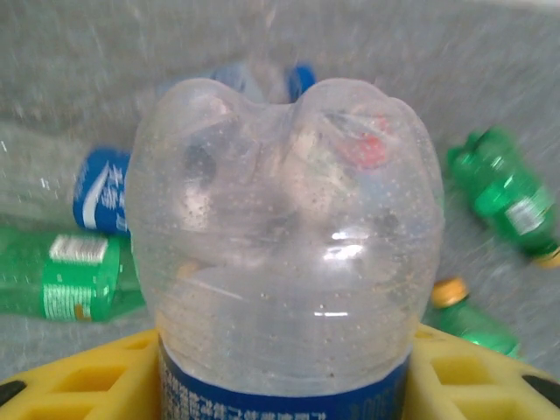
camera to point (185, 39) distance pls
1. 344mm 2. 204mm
1

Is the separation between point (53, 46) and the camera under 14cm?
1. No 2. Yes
1

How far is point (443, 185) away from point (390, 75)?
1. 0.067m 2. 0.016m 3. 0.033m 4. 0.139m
4

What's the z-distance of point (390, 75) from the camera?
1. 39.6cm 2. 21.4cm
1

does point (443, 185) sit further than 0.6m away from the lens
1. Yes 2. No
2

